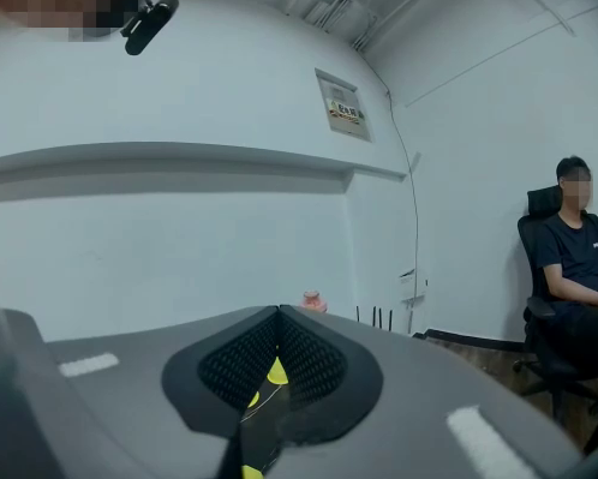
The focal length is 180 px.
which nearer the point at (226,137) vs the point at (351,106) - The point at (226,137)
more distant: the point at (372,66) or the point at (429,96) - The point at (372,66)
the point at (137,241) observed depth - 55.7 cm
